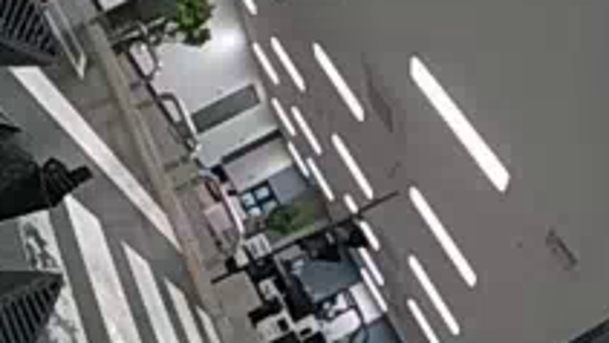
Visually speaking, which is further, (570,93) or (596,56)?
(570,93)

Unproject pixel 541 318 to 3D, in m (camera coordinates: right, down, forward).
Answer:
(1.953, 1.223, 5.331)

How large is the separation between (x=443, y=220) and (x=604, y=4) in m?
4.13

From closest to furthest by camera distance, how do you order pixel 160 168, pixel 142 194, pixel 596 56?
pixel 596 56
pixel 142 194
pixel 160 168

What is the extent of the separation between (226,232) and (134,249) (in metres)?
3.10

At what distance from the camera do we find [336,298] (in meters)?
9.60

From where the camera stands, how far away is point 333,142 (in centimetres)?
792.2

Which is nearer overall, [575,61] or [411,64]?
[575,61]

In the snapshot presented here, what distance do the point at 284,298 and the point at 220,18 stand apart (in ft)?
13.90

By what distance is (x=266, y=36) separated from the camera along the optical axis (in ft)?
24.14

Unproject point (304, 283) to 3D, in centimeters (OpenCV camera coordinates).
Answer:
(-1.9, 168.6, 944.5)

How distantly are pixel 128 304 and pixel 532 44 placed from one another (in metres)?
2.85

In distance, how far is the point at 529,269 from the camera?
503.2cm

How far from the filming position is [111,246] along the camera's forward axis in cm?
432.0

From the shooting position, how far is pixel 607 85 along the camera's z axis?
2.95 meters

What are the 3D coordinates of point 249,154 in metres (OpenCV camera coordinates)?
(-0.729, -0.227, 8.157)

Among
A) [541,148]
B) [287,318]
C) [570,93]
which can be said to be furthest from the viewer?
[287,318]

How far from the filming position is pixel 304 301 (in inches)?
372.25

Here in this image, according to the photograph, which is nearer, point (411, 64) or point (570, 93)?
point (570, 93)

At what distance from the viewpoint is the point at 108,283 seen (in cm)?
378.0

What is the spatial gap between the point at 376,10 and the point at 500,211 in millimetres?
1942

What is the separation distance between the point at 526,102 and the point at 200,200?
507.2 centimetres

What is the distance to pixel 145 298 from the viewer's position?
442.9 cm
